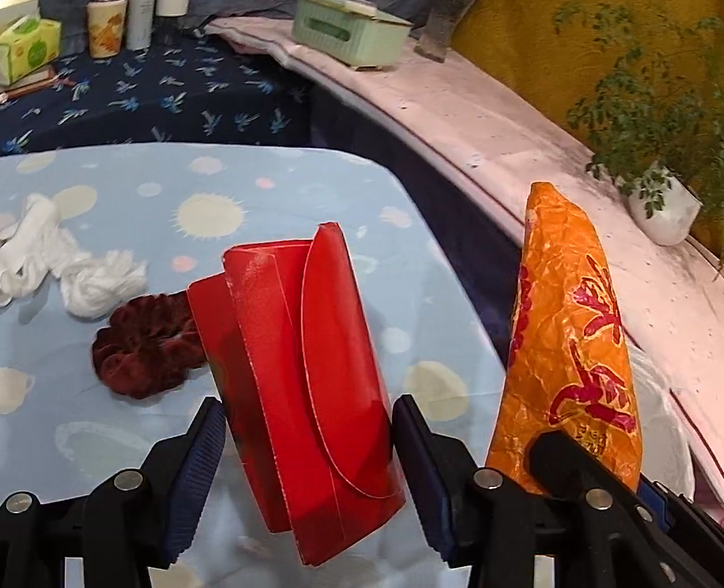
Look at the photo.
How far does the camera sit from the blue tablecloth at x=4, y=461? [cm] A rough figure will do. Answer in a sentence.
Looking through the camera, the blue tablecloth at x=4, y=461 is about 14cm away.
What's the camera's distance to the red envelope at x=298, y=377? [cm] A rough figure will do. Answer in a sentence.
The red envelope at x=298, y=377 is at a depth of 9cm.
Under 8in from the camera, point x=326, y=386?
yes
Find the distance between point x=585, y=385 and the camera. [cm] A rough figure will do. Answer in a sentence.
In camera coordinates, point x=585, y=385 has a depth of 11cm.
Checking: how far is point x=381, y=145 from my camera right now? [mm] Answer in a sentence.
Seen from the camera, point x=381, y=145 lies at a depth of 726mm.
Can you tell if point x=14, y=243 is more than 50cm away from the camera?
no
